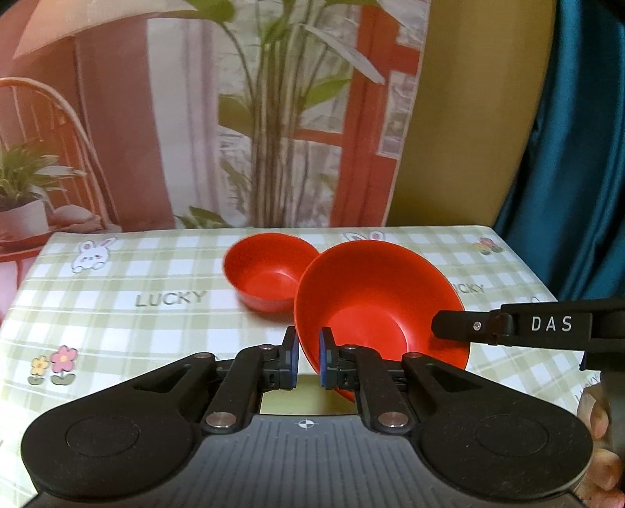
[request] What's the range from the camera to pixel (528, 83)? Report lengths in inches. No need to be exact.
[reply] 15
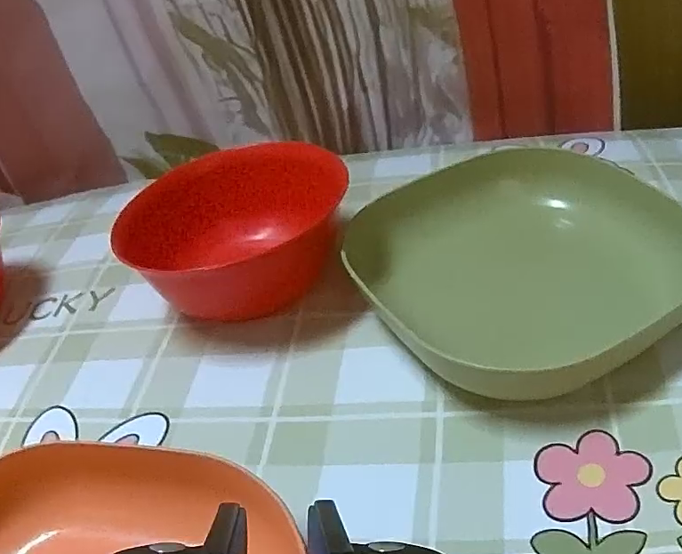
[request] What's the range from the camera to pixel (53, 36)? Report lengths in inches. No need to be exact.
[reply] 18
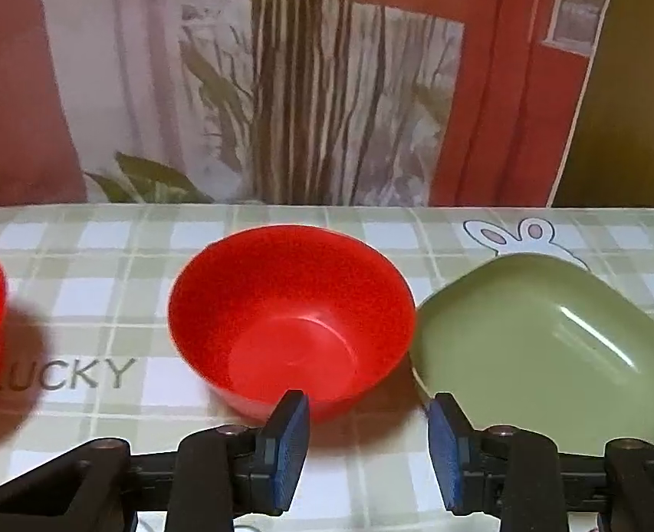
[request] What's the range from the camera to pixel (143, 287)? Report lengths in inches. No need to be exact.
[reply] 14
